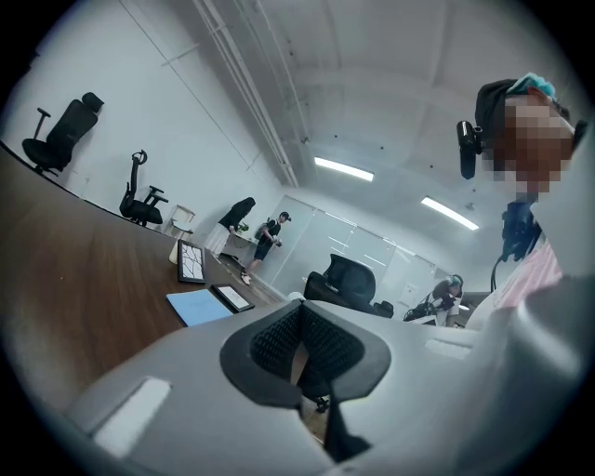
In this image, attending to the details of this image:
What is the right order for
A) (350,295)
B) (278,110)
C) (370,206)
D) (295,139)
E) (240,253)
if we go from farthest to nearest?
(240,253) → (370,206) → (295,139) → (278,110) → (350,295)

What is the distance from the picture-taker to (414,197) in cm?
280.6

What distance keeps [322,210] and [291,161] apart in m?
1.629

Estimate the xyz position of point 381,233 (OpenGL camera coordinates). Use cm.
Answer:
(195.3, 0.1, -308.0)

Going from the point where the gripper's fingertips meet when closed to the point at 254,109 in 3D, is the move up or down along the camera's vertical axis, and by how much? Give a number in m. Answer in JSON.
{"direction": "up", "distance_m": 2.213}

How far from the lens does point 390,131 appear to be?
201.4 centimetres

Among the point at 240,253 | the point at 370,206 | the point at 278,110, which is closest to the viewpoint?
the point at 278,110

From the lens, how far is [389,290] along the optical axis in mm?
2651

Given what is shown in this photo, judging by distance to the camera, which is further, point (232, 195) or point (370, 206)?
point (370, 206)

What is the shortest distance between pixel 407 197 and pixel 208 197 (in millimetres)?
4475

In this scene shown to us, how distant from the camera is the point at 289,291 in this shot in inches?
123.34

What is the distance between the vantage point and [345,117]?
226.6 centimetres

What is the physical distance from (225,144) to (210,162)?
0.440 metres

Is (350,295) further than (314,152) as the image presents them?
No

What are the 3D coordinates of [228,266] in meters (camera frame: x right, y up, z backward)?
(-1.586, -0.720, -2.863)

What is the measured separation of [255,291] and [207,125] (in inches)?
125.26

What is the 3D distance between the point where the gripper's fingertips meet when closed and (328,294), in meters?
0.695

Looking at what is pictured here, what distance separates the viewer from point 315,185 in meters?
3.905

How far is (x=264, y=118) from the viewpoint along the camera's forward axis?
2.046m

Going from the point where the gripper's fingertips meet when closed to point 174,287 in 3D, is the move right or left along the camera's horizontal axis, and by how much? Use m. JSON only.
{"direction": "left", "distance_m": 0.377}

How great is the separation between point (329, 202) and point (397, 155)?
195.3 centimetres

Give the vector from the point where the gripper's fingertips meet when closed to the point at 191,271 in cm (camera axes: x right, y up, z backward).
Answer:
(-38.7, -7.6, -29.9)

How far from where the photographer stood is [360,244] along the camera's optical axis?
123.08 inches

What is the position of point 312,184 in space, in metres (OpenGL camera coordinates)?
(0.374, 1.437, -3.933)

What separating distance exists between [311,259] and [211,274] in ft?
9.263

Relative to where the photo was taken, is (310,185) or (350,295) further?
(310,185)

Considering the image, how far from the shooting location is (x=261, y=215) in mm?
3858
